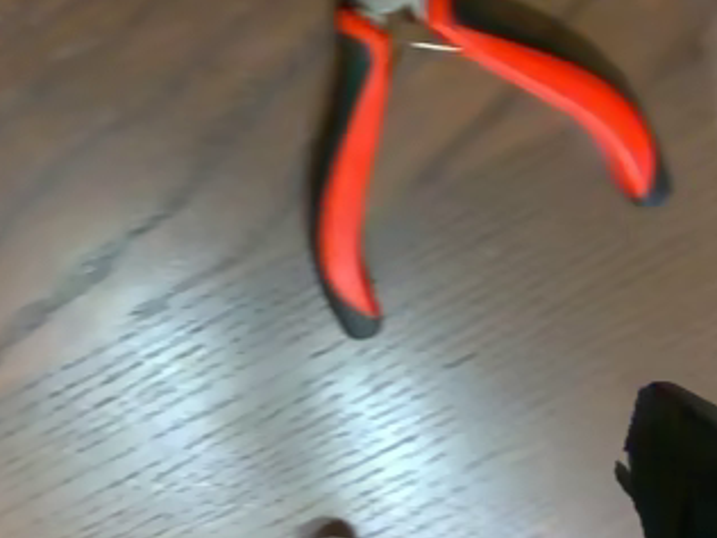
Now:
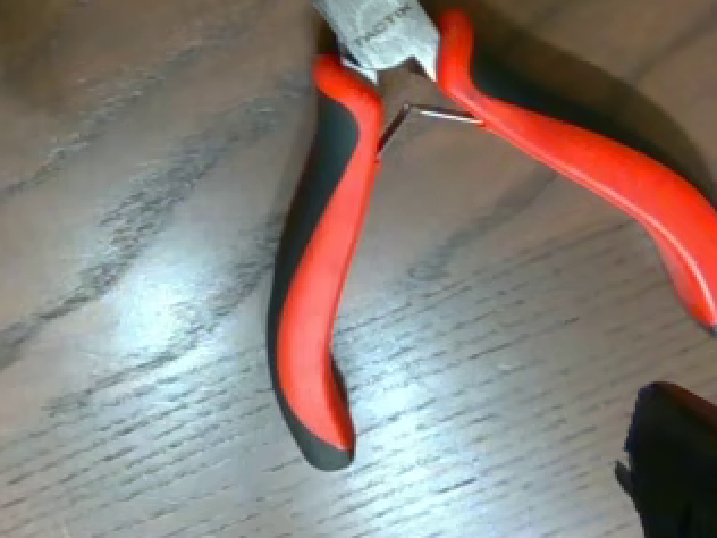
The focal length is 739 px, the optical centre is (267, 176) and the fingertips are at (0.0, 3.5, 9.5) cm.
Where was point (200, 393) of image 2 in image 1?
[256, 293]
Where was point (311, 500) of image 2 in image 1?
[348, 381]
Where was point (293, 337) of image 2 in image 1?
[332, 230]
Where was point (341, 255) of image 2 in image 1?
[366, 156]
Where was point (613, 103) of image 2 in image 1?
[554, 34]
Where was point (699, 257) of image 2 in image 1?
[627, 146]
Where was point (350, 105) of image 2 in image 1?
[364, 39]
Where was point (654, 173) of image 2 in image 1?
[589, 82]
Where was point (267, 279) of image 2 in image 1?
[306, 195]
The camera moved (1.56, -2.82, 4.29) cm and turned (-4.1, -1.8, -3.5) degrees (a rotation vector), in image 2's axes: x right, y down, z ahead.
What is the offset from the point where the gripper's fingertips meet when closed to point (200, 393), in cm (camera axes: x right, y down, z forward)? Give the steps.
Match in image 1: (256, 293)
Lens distortion: small
Without the rotation = (256, 293) rotated by (4.1, 1.8, 3.5) degrees = (274, 239)
Parallax in y = 239 - 393 = -154 px
Pixels from centre = 239 - 176 = 63 px
Depth = (focal length × move down - pixels from centre × move ahead) / parallax = (739 × (-2.82) - 63 × 4.29) / (-154) = (-2083.98 - 270.27) / (-154) = -2354.25 / (-154) = 15.3 cm
Right of the camera = (x - centre x) × depth / focal length = (200 - 267) × 15.3 / 739 = -1.4 cm
Down from the camera = (y - centre y) × depth / focal length = (393 - 176) × 15.3 / 739 = 4.5 cm
Offset = (right, down, depth) - fingertips = (-1.4, 4.5, 15.3) - (0.0, 3.5, 9.5) = (-1.4, 1.0, 5.8) cm
Would closing now pinch that exact spot? no
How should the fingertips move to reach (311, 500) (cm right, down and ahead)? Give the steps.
Match in image 1: (348, 381)
Lens distortion: small
Without the rotation = (348, 381) rotated by (4.1, 1.8, 3.5) degrees = (359, 331)
Parallax in y = 331 - 500 = -169 px
Pixels from centre = 331 - 176 = 155 px
Depth = (focal length × move down - pixels from centre × move ahead) / parallax = (739 × (-2.82) - 155 × 4.29) / (-169) = (-2083.98 - 664.95) / (-169) = -2748.93 / (-169) = 16.3 cm
Right of the camera = (x - centre x) × depth / focal length = (311 - 267) × 16.3 / 739 = 1.0 cm
Down from the camera = (y - centre y) × depth / focal length = (500 - 176) × 16.3 / 739 = 7.1 cm
Offset = (right, down, depth) - fingertips = (1.0, 7.1, 16.3) - (0.0, 3.5, 9.5) = (1.0, 3.6, 6.8) cm
Would closing now pinch that exact spot? no
